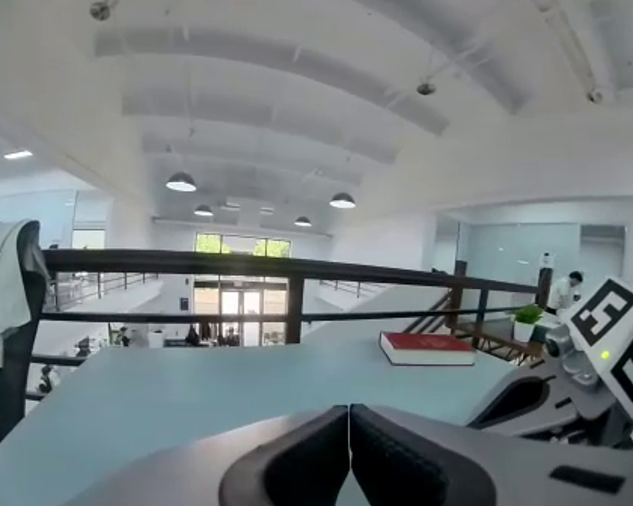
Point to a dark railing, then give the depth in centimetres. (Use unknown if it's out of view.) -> column 291, row 268, 87 cm
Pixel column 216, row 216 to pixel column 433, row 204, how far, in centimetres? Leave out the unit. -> 569
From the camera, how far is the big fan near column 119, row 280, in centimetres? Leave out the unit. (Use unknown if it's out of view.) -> unknown
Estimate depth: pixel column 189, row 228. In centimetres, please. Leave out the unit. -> 628
